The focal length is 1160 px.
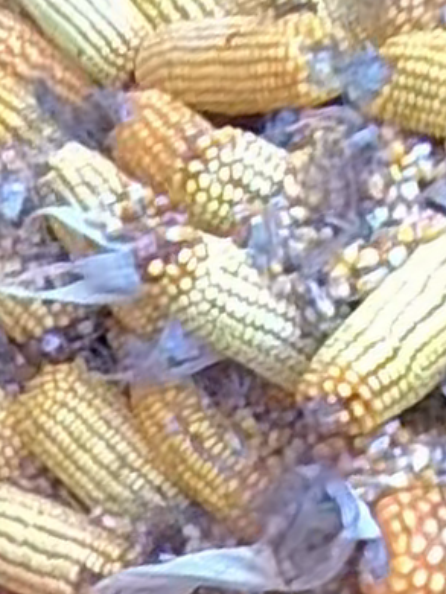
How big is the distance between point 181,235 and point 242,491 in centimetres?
11.7

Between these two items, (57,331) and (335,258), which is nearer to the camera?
(335,258)

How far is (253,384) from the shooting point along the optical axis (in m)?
0.525

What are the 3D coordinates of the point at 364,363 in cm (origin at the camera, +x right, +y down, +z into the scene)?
(5.3, 2.5, 43.6)

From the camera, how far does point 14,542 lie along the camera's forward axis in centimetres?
55.6

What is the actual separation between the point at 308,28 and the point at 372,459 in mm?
198

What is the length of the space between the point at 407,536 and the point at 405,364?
67 mm

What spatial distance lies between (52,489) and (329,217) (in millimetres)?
222

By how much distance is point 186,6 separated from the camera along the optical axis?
0.631 meters

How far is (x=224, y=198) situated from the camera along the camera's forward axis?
496 millimetres

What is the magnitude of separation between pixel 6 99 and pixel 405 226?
26.6cm

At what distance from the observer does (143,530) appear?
21.24 inches

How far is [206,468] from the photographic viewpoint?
51.9 centimetres

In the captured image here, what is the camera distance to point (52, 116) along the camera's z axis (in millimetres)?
634

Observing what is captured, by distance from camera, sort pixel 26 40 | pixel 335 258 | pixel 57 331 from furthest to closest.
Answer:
pixel 26 40 > pixel 57 331 > pixel 335 258

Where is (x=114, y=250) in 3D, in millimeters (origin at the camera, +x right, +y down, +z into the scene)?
(-50, -21, 540)

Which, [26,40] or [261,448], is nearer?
[261,448]

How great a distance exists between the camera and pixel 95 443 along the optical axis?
55.8 centimetres

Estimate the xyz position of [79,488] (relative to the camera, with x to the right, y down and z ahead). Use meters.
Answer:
(-0.070, 0.094, 0.559)

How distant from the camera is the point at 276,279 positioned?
477 millimetres

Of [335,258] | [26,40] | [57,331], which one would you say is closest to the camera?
[335,258]

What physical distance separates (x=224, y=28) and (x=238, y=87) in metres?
0.035
